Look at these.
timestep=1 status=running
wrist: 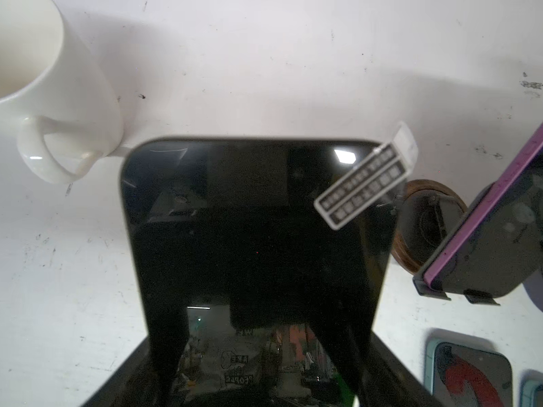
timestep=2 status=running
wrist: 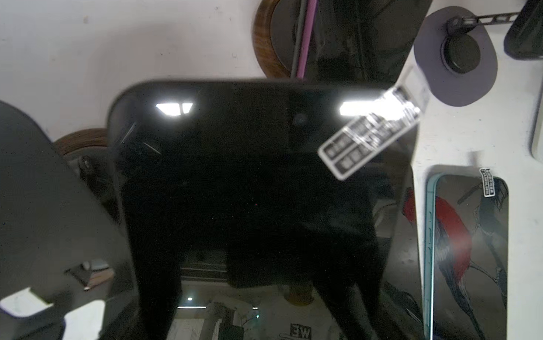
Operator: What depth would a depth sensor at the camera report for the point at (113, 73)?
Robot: About 0.162 metres from the camera.
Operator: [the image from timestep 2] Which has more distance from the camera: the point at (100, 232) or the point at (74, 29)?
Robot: It would be the point at (74, 29).
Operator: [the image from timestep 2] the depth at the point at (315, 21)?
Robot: I'd say 0.123 metres.
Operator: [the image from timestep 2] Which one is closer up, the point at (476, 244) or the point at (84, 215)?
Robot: The point at (84, 215), I think.
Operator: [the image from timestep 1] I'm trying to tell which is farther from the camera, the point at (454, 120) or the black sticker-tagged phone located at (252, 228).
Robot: The more distant is the point at (454, 120).
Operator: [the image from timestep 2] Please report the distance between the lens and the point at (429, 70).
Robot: About 0.217 metres.
